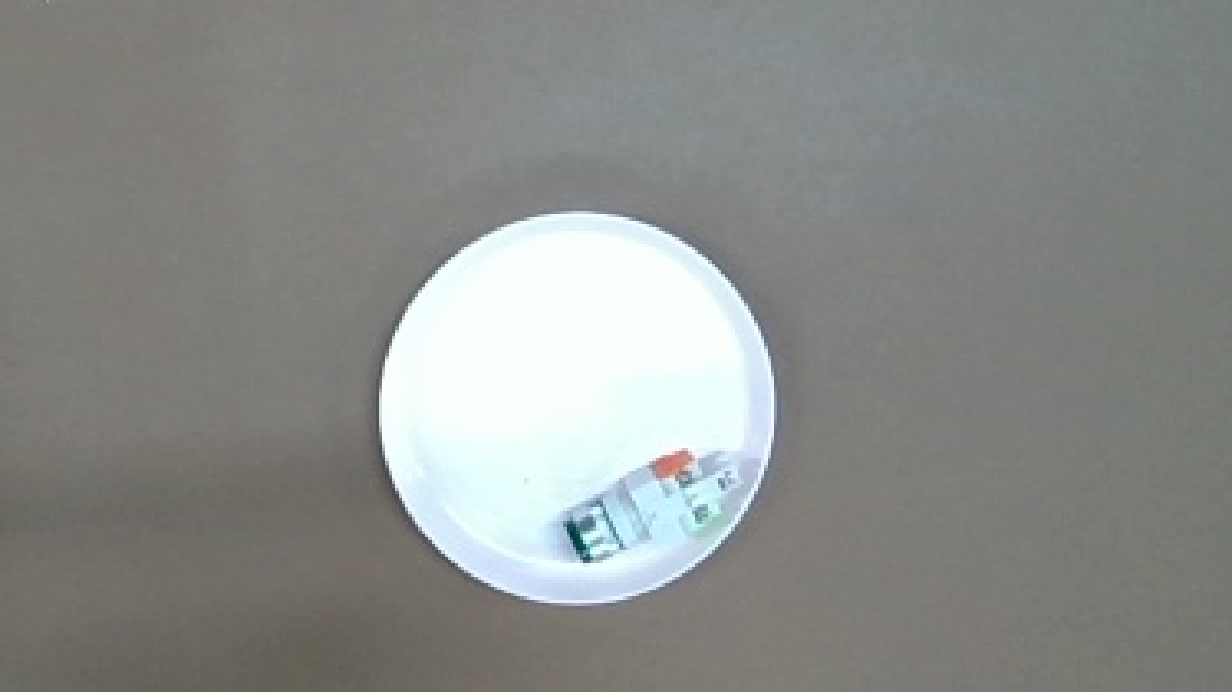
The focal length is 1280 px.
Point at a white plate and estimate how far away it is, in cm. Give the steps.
Location: (581, 347)
Endpoints: (380, 410), (772, 410)
Span in the image = 772 - 380 = 392 px
Real span ≈ 18.5 cm
Depth = focal length * real span / span in the image = 1280 * 18.5 / 392 = 60.4 cm
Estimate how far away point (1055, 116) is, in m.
0.591
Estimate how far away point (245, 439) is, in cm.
62.4
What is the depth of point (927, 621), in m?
0.622
